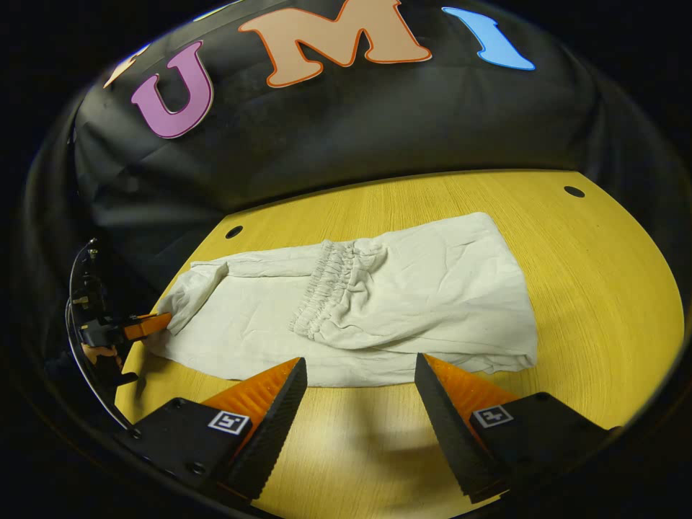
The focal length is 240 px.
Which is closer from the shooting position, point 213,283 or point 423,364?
point 423,364

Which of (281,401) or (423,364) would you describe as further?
(423,364)

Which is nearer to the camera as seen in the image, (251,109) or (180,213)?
(251,109)

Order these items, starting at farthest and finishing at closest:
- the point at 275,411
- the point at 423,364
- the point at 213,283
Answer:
the point at 213,283, the point at 423,364, the point at 275,411

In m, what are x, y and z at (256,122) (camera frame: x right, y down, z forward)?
(-0.197, -0.339, 0.392)

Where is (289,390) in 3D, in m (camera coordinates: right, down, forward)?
(-0.030, 0.075, 0.097)

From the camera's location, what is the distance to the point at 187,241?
671 millimetres

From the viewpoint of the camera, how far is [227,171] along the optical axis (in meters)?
0.488

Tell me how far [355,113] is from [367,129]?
4.7cm

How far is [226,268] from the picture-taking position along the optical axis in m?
0.374

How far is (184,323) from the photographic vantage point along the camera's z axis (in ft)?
1.000

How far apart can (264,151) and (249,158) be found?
1.79 inches

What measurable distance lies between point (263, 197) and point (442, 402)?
0.601m

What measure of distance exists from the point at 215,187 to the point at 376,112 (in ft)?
1.465

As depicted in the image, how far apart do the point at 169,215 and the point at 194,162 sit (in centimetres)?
24.8

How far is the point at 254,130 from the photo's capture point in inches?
16.04

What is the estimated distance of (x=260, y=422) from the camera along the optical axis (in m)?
0.065

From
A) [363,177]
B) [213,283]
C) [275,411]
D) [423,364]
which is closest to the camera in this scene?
[275,411]

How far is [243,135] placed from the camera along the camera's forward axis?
16.38 inches

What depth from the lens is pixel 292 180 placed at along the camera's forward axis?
1.698 ft

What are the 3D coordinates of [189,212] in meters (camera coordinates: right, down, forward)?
(-0.480, -0.166, 0.578)

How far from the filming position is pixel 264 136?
0.422 meters

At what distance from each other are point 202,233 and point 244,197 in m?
0.235
